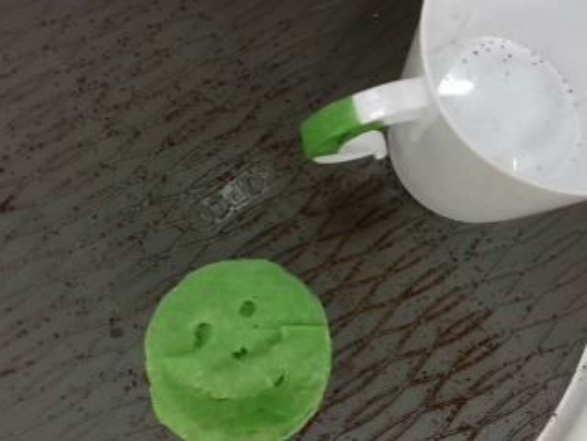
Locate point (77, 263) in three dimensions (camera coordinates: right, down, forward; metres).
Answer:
(-0.079, 0.015, 0.198)

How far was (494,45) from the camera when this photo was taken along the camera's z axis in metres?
0.198

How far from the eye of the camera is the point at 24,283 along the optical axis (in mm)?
196

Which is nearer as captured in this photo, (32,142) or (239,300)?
(239,300)

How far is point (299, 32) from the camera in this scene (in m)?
0.213

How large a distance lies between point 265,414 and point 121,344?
0.066 m

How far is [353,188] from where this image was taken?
0.676 feet

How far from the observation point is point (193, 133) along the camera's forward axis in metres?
0.207

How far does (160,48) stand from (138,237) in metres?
0.071

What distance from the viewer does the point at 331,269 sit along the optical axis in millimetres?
202

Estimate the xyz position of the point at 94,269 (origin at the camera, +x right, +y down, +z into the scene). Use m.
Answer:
(-0.073, 0.017, 0.198)

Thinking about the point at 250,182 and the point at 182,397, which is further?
the point at 250,182

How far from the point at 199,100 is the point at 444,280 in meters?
0.111

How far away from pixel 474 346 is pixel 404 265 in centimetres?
3.7

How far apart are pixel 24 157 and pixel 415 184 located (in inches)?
5.45

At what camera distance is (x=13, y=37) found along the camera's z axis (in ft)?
0.682

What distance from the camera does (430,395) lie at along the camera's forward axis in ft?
0.644

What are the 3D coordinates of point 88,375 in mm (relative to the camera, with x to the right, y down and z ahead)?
(-73, 53, 193)

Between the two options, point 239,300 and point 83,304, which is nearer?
point 239,300

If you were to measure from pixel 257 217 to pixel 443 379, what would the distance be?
3.41 inches

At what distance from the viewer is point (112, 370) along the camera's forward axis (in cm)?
19.4
